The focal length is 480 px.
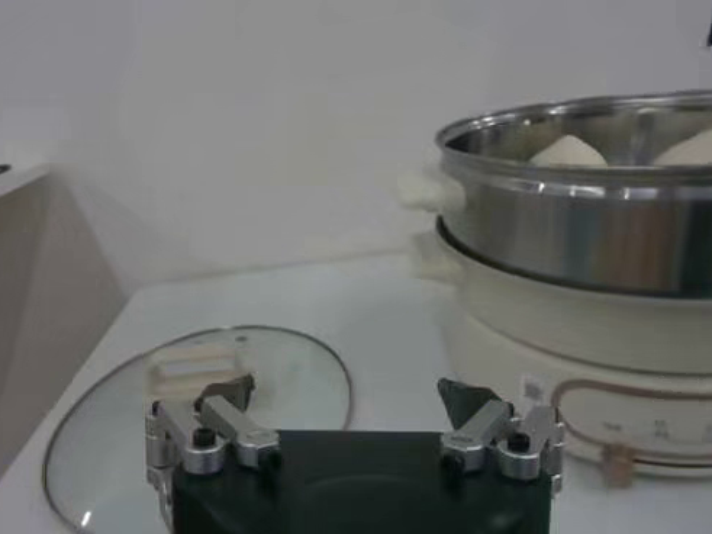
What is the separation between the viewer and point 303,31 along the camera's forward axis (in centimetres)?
60.4

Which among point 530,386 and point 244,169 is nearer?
point 530,386

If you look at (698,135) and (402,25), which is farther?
(402,25)

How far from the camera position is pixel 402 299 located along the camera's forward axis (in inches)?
23.74

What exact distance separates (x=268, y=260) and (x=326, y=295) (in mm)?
145

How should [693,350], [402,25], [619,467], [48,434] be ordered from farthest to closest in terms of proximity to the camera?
1. [402,25]
2. [48,434]
3. [619,467]
4. [693,350]

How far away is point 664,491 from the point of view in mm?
330

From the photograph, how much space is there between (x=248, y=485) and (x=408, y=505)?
0.045 meters

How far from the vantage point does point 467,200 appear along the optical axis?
337 millimetres

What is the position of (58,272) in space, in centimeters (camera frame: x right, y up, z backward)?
(-46.9, -0.8, -72.2)

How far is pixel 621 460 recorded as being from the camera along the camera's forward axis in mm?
319

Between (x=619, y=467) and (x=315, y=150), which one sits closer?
(x=619, y=467)

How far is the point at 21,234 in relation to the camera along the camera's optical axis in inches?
27.31

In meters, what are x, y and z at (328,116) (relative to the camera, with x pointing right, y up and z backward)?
(-0.038, 0.204, -0.650)

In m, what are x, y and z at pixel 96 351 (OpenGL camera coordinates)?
(-0.321, -0.104, -0.569)

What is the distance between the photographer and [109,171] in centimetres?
66.5

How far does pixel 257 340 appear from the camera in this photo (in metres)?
0.546

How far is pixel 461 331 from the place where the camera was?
1.349 ft

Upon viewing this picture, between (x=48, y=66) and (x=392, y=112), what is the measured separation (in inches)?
18.13

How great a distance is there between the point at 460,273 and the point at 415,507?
0.834ft

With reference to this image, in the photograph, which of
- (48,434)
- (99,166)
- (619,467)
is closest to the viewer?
(619,467)

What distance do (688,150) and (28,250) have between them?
83.6 centimetres

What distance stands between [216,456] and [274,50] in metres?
0.582
